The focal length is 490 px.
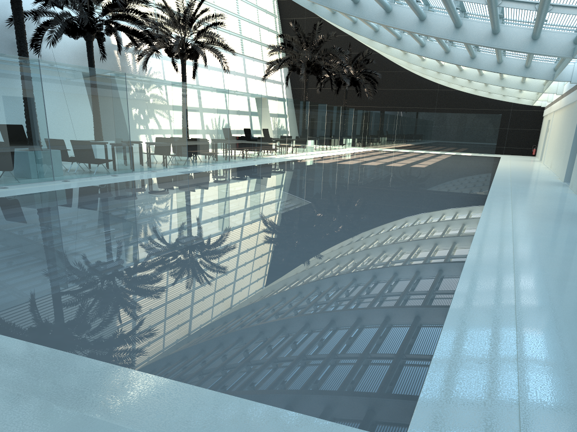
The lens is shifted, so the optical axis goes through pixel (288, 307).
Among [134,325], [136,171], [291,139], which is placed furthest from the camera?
[291,139]

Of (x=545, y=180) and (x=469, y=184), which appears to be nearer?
(x=469, y=184)

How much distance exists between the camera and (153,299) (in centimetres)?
447

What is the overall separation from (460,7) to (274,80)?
26840mm

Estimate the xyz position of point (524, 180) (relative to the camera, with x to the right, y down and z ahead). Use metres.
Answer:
(7.92, -4.25, 16.49)

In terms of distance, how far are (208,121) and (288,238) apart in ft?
39.9

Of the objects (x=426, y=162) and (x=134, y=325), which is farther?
(x=426, y=162)

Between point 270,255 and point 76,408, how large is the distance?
12.2ft

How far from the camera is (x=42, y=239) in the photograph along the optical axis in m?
6.46

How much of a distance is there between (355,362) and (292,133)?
22861 mm

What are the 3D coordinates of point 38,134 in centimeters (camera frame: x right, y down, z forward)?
(-572, -395, 1122)

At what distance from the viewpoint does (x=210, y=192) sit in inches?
448

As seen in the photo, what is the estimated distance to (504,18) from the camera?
489 inches

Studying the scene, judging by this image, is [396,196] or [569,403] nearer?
[569,403]

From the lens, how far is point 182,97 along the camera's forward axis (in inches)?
625

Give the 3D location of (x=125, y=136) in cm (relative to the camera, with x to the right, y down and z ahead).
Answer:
(-457, -481, 1381)

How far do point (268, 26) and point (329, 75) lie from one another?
452 inches

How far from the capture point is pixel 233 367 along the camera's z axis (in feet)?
10.8

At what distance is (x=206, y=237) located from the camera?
6.95 metres

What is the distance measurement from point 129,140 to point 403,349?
12.7 metres

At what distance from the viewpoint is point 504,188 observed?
1432 cm

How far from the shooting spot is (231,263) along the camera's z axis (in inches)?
224

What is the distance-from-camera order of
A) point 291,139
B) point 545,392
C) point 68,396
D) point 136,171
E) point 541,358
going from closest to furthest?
point 68,396
point 545,392
point 541,358
point 136,171
point 291,139
